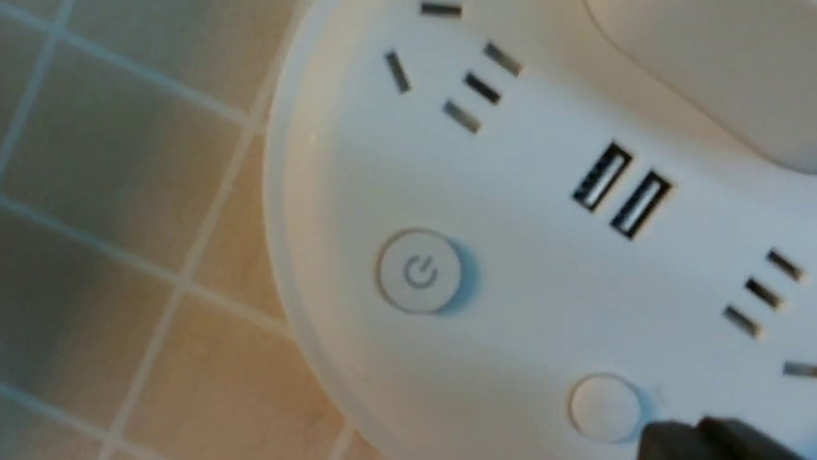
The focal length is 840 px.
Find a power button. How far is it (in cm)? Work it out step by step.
Pixel: (418, 260)
Edge pixels: (378, 271), (462, 271)
Span in the image = 462 − 378 = 84 px
Physical span ≈ 1.5 cm
Distance from the camera = focal length × physical span / span in the image = 840 × 1.5 / 84 = 15.0 cm
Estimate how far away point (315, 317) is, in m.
0.160
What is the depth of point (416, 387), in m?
0.158
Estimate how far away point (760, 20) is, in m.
0.113
